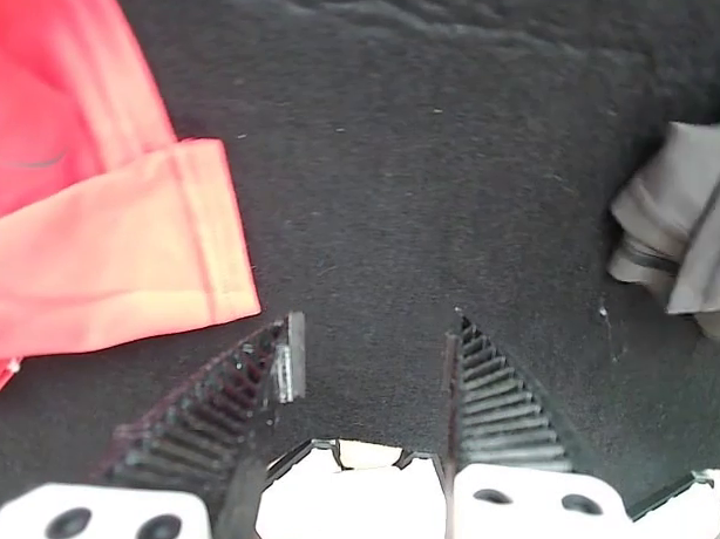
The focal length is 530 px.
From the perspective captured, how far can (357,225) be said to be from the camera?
0.744 feet

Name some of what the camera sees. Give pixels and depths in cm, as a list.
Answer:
- red shirt [89,241]: 18.5 cm

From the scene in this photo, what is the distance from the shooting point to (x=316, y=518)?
289 mm

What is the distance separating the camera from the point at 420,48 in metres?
0.20

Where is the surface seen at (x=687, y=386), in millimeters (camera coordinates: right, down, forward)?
(155, 55, 258)

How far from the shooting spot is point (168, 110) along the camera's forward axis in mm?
201

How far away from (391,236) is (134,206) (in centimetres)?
10.3

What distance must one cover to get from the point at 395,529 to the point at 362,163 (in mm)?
201

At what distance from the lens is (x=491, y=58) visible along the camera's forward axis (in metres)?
0.20

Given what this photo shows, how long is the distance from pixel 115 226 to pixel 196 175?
0.111 feet

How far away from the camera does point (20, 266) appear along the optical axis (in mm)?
174

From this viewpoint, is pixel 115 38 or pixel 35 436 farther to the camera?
pixel 35 436

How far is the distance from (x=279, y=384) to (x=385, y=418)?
160 millimetres

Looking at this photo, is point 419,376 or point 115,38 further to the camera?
point 419,376

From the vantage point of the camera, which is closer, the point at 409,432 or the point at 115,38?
the point at 115,38

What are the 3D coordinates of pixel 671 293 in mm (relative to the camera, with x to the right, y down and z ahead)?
(134, 10, 234)

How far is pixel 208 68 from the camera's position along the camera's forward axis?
197 mm

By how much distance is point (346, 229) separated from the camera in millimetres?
227
